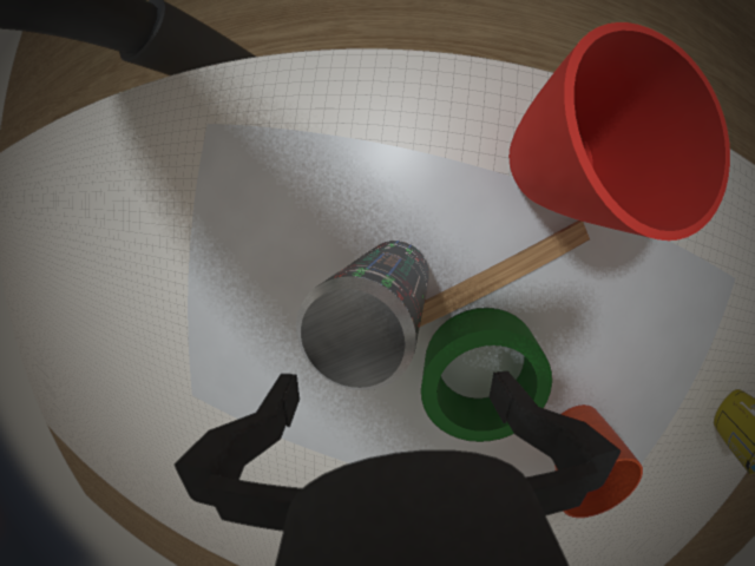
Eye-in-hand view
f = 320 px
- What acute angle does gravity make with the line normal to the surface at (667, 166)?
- 88°
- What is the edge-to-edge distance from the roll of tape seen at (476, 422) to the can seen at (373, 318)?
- 3.1 centimeters
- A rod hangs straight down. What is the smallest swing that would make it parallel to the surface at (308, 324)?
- 89°
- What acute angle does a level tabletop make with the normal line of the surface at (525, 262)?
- 90°
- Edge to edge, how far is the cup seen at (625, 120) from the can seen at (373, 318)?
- 8.4 centimeters
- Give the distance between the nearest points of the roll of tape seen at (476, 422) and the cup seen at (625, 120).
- 8.4 centimeters
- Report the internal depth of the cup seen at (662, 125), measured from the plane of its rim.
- 13.7 centimeters
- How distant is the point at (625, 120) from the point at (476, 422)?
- 24.7 centimeters
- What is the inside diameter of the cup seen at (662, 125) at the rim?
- 8.3 centimeters
